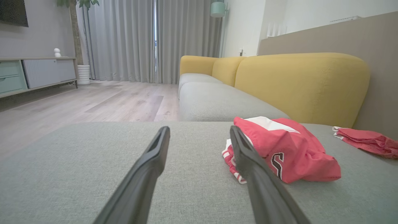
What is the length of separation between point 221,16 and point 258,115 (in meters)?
3.021

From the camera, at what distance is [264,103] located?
95.0 centimetres

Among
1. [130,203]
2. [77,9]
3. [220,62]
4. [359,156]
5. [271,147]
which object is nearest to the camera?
[130,203]

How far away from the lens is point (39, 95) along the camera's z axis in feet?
6.340

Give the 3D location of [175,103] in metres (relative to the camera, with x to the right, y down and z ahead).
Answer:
(-0.324, -0.209, 2.099)

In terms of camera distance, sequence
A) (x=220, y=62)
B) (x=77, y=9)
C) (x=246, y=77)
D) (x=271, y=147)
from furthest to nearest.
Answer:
(x=77, y=9) > (x=220, y=62) > (x=246, y=77) > (x=271, y=147)

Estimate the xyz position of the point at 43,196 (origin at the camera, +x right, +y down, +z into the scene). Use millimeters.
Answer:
(-225, 112, 207)

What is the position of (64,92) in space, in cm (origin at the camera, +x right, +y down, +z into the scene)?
(-201.6, -39.4, 220.1)

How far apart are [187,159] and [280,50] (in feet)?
5.232

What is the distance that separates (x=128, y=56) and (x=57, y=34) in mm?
1273

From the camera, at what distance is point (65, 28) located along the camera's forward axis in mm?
2518

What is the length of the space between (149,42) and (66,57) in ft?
5.471

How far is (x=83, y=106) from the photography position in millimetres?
1676

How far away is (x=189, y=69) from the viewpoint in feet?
9.331

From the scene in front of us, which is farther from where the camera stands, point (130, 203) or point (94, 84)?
point (94, 84)

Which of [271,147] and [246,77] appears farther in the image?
[246,77]

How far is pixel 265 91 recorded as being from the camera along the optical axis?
1.128 m

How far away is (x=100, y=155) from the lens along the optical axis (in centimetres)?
30.1

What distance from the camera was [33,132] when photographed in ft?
3.543

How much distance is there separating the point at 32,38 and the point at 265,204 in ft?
10.390

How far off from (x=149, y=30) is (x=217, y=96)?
3.165 meters

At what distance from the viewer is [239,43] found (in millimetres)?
2438

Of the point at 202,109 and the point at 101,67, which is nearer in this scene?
the point at 202,109
